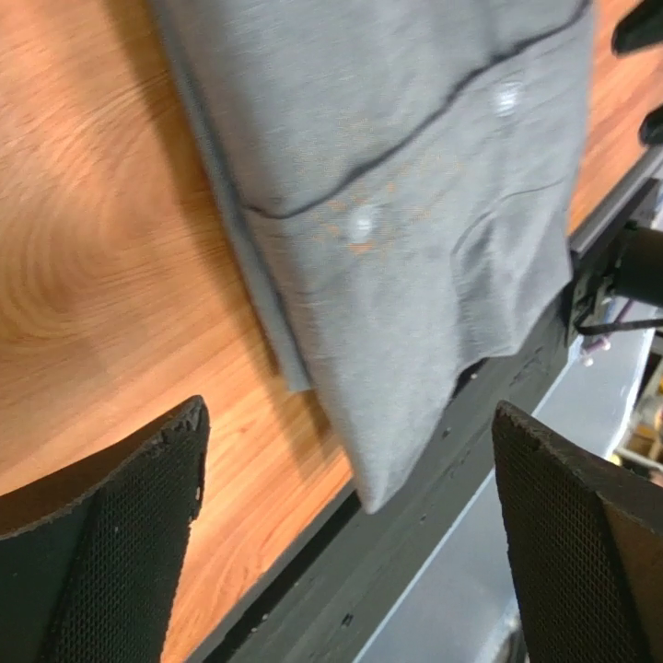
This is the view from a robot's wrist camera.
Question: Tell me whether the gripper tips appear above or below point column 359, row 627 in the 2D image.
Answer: Above.

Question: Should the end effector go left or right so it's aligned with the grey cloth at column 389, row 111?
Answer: Right.

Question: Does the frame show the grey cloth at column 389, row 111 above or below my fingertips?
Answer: Above.

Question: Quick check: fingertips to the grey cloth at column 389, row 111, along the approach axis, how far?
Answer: Around 7.0 centimetres.

